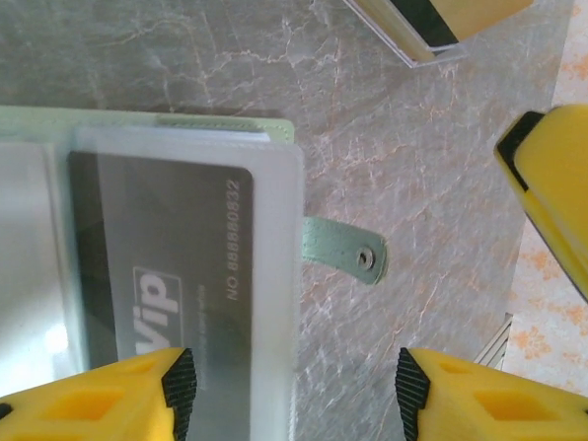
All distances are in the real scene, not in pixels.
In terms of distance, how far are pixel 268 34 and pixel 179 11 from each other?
0.123 ft

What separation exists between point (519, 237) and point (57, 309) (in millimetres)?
594

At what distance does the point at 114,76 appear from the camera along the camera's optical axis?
0.11 m

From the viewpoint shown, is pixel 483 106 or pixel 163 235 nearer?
pixel 163 235

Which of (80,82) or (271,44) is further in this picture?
(271,44)

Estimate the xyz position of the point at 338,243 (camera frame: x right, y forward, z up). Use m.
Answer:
(0.019, 0.166, -0.010)

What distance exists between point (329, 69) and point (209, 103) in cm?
6.6

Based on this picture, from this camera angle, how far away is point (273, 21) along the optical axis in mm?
143

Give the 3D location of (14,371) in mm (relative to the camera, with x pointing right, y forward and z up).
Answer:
(-71, 96, -38)

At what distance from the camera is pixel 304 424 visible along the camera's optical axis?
224 millimetres

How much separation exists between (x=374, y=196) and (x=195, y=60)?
13.3cm

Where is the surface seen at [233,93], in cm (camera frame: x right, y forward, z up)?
(-2.1, 13.7, 4.5)

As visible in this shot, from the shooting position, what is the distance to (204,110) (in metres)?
0.13

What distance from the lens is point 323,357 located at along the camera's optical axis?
8.76 inches

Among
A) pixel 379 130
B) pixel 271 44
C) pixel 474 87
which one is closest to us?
pixel 271 44

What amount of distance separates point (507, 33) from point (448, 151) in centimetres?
13.4

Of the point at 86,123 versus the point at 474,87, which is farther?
the point at 474,87

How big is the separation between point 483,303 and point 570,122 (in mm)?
457

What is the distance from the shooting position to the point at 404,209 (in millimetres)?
257

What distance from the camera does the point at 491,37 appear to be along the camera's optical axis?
0.31m

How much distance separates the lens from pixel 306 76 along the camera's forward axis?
6.40 inches

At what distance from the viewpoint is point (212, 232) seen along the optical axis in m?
0.09

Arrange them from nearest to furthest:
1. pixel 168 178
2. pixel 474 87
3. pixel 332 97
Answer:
1. pixel 168 178
2. pixel 332 97
3. pixel 474 87
